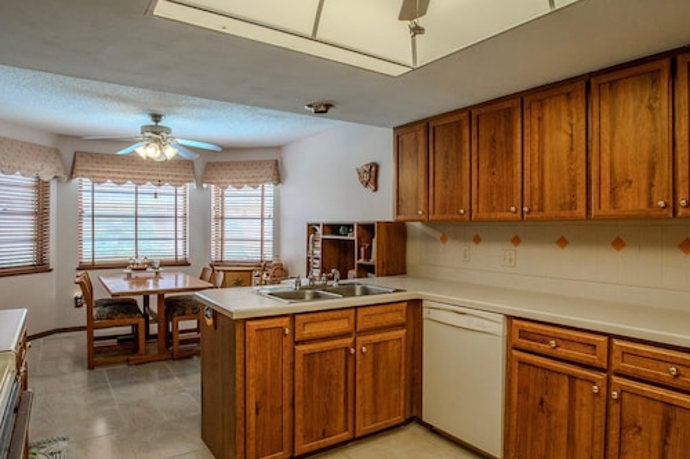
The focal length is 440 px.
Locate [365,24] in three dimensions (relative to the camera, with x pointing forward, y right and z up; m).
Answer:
(2.21, 0.10, 1.03)

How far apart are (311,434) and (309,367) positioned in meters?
0.39

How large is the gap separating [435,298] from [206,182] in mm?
4469

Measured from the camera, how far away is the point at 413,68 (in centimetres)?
231

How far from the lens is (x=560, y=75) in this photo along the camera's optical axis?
2.33 meters

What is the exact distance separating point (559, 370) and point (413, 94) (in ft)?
5.79

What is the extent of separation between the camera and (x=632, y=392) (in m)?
1.83

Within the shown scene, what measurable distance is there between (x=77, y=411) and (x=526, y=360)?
3116mm

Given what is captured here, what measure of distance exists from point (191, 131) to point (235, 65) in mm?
3419

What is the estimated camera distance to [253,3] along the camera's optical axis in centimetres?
193

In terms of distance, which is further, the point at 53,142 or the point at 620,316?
the point at 53,142

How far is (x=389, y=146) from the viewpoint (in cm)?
402

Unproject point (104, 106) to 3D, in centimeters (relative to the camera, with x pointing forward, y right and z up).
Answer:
(427, -227, 116)

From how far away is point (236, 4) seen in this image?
1893mm

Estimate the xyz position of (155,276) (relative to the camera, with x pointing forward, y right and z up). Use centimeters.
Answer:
(522, -221, -55)

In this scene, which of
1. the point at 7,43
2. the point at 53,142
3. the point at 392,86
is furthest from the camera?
the point at 53,142

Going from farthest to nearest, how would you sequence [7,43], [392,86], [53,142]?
[53,142] → [392,86] → [7,43]

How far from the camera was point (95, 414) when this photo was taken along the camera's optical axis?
320 centimetres

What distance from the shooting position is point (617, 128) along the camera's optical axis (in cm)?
217

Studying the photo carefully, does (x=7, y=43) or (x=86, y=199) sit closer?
(x=7, y=43)

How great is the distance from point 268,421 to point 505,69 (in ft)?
7.41

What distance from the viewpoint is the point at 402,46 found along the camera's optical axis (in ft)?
7.57
